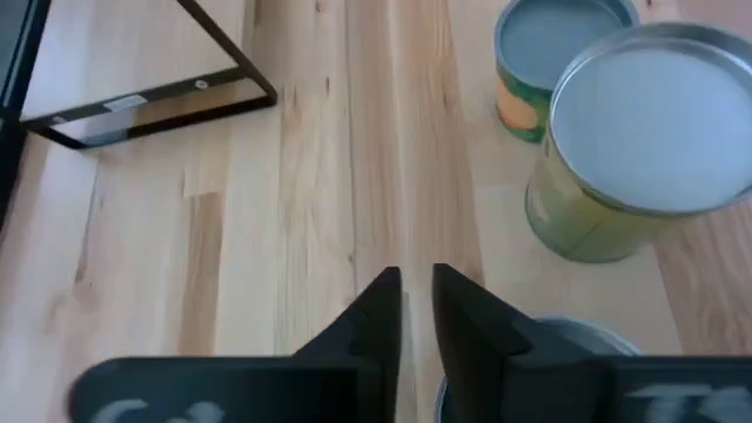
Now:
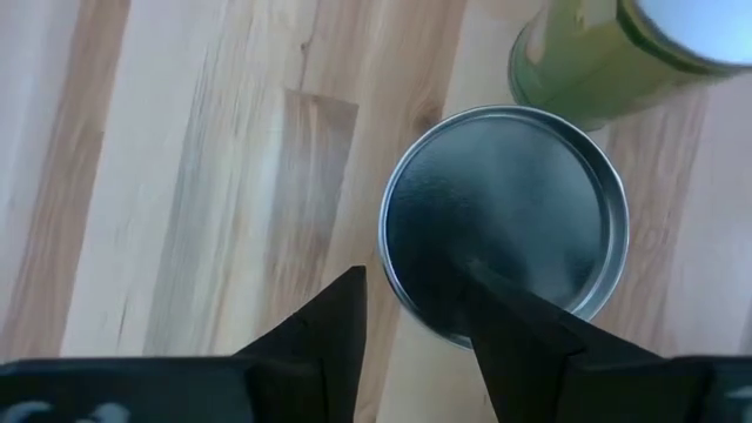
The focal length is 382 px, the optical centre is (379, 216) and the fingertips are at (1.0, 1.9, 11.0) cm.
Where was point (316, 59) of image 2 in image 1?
[363, 264]
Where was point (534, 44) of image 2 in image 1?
[537, 206]
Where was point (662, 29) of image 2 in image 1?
[623, 201]
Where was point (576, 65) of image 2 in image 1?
[579, 222]
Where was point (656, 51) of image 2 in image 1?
[634, 213]
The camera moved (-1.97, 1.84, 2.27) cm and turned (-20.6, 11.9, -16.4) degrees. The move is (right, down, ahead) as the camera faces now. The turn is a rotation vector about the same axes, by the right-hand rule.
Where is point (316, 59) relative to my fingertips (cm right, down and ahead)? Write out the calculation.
In image 1: (363, 264)
Lens distortion: small
Corrected for the turn = (363, 264) rotated by (20.6, -11.9, 16.4) degrees = (287, 106)
Shift in y = 106 - 59 = 47 px
Pixels from centre = 106 - 216 = -110 px
Depth = (focal length * move down - pixels from centre * move ahead) / shift = (382 * 1.84 - (-110) * 2.27) / 47 = (702.88 - (-249.7)) / 47 = 952.58 / 47 = 20.3 cm
Right of the camera = (x - centre x) * depth / focal length = (316 - 379) * 20.3 / 382 = -3.3 cm
Down from the camera = (y - centre y) * depth / focal length = (59 - 216) * 20.3 / 382 = -8.3 cm
Offset = (right, down, depth) - fingertips = (-3.3, -8.3, 20.3) - (1.0, 1.9, 11.0) = (-4.3, -10.2, 9.3) cm
Would closing now pinch that exact spot? no
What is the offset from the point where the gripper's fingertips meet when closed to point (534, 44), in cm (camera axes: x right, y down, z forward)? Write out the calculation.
In image 1: (537, 206)
Lens distortion: small
Corrected for the turn = (537, 206) rotated by (20.6, -11.9, 16.4) degrees = (473, 103)
Shift in x = 473 - 534 = -61 px
Pixels from centre = 473 - 379 = 94 px
Depth = (focal length * move right - pixels from centre * move ahead) / shift = (382 * (-1.97) - 94 * 2.27) / (-61) = (-752.54 - 213.38) / (-61) = -965.92 / (-61) = 15.8 cm
Right of the camera = (x - centre x) * depth / focal length = (534 - 379) * 15.8 / 382 = 6.4 cm
Down from the camera = (y - centre y) * depth / focal length = (44 - 216) * 15.8 / 382 = -7.1 cm
Offset = (right, down, depth) - fingertips = (6.4, -7.1, 15.8) - (1.0, 1.9, 11.0) = (5.4, -9.0, 4.8) cm
Would closing now pinch that exact spot? no
